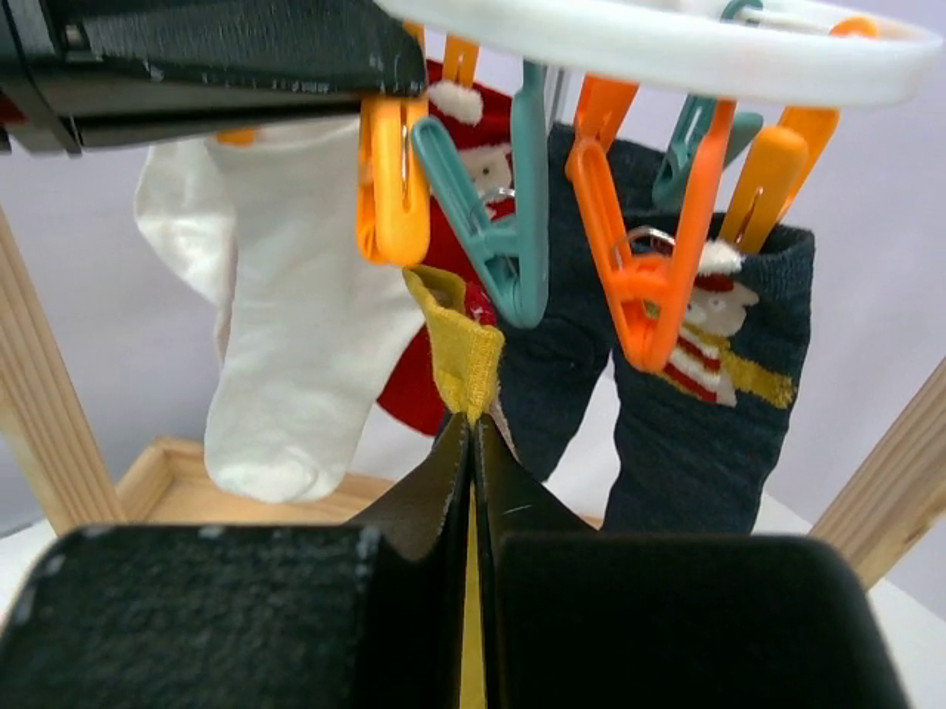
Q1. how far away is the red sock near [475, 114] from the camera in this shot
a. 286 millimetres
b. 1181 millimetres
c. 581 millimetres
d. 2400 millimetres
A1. a

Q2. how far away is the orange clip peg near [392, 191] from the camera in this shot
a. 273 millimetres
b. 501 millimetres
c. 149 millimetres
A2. c

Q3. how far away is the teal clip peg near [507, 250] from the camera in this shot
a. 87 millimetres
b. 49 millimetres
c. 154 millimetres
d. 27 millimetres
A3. c

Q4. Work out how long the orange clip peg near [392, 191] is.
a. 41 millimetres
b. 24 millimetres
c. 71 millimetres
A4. a

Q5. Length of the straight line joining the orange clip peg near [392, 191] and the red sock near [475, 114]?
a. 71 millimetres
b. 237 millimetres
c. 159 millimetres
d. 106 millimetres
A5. c

